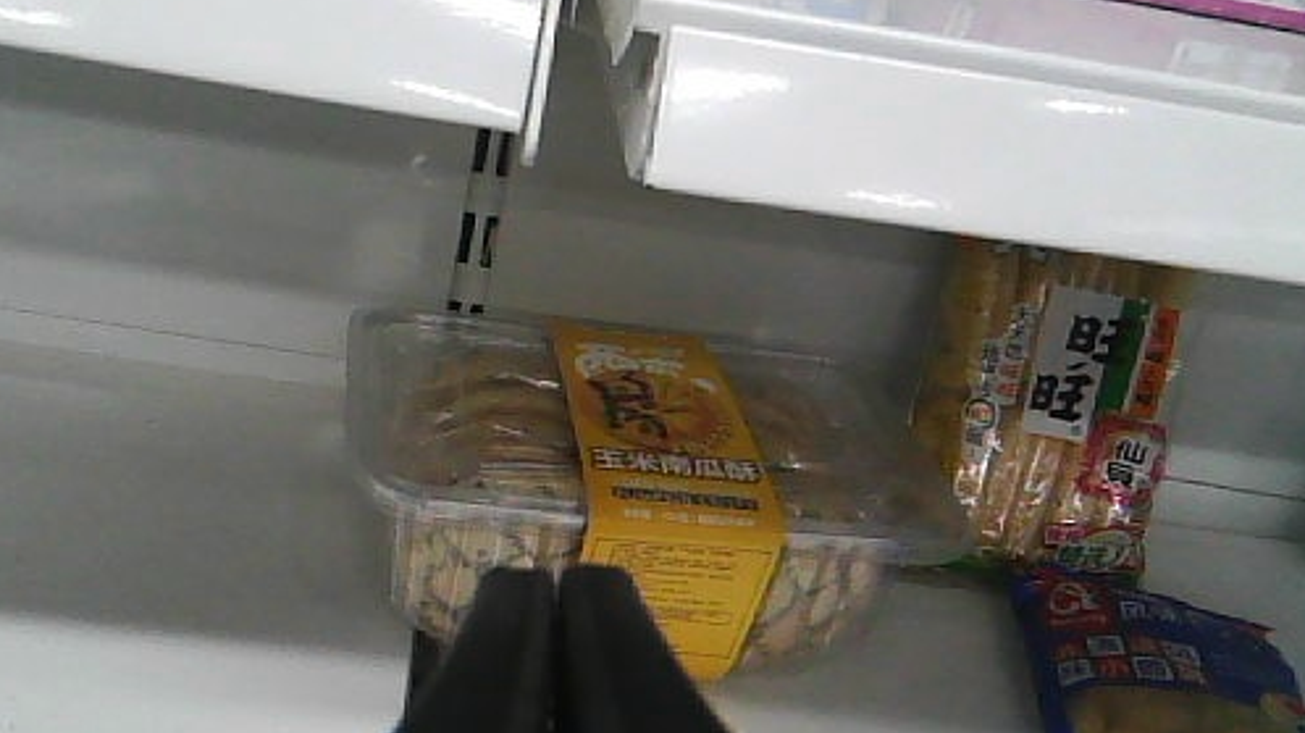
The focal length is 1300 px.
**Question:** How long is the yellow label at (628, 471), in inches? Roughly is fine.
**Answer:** 6 in.

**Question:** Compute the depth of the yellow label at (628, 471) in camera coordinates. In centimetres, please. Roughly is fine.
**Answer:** 48 cm.

